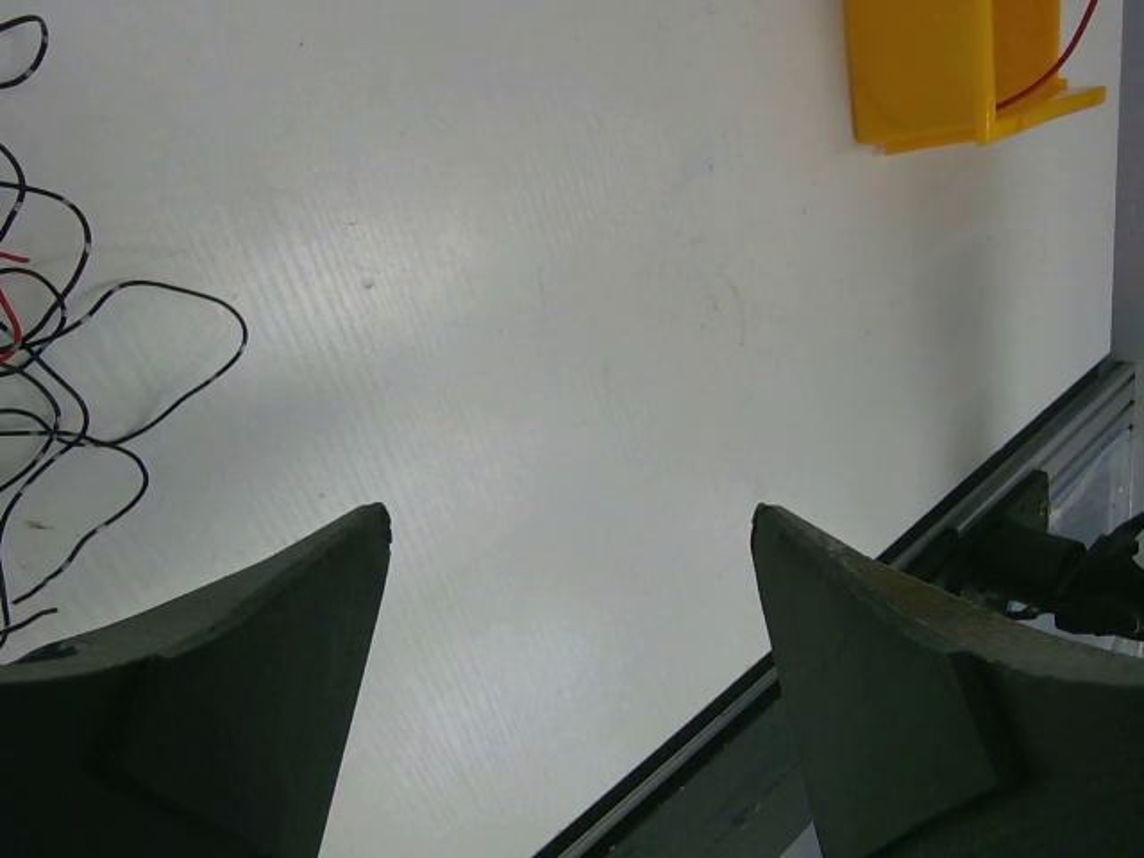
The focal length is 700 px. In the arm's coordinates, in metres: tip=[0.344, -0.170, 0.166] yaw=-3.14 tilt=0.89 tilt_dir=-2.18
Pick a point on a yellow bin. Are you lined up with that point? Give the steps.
Yellow bin: at (935, 63)
Where the gripper would land if lowered straight down: (347, 424)
Offset right in the picture ≈ 0.289 m
Offset up in the picture ≈ 0.167 m
Picture right, in the arm's axes = (cos(yaw), sin(yaw)) = (cos(-3.14), sin(-3.14)) = (-1.000, -0.002)
Picture up, in the arm's axes = (-sin(yaw), cos(yaw)) = (0.002, -1.000)
Move = offset right × picture right + offset up × picture up = 0.289 × (-1.000, -0.002) + 0.167 × (0.002, -1.000) = (-0.289, -0.168) m
New position = tip + move = (0.344, -0.170) + (-0.289, -0.168) = (0.055, -0.338) m
Length of the move = √((-0.289)² + (-0.168)²) = 0.334 m
Lined up (within 0.02 m)? 0.334 ≥ 0.02, so no
